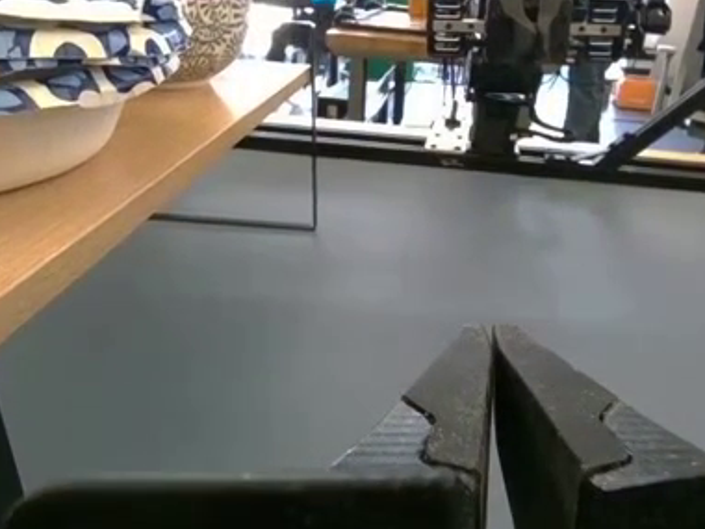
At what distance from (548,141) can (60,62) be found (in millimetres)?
648

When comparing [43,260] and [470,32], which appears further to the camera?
[470,32]

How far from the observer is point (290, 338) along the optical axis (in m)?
0.429

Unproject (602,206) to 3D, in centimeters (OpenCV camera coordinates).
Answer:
(28.0, -6.4, 64.1)

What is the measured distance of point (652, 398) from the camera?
370mm

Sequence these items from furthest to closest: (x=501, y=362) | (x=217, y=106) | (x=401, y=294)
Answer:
(x=401, y=294) > (x=217, y=106) > (x=501, y=362)

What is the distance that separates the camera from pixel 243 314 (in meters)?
0.454

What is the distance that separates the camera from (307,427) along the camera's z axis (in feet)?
1.180

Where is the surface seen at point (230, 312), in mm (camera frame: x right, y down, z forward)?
(-87, 35, 456)

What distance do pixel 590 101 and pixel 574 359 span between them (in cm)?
31.6

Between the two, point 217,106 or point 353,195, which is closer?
point 217,106

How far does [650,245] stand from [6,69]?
0.545m

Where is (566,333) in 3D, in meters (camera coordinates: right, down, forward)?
(0.160, 0.051, 0.433)

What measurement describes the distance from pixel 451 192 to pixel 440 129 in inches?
5.49

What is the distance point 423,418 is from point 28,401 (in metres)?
0.371

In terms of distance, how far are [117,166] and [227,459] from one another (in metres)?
0.171

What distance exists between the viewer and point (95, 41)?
0.640ft

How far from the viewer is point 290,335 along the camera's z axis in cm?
43.4

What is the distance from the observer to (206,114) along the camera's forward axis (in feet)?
1.101

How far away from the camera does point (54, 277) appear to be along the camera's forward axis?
7.37 inches

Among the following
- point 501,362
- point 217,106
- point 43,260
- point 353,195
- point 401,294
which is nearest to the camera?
point 501,362

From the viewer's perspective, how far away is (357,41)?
6.218ft

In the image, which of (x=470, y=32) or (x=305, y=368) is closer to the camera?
(x=305, y=368)
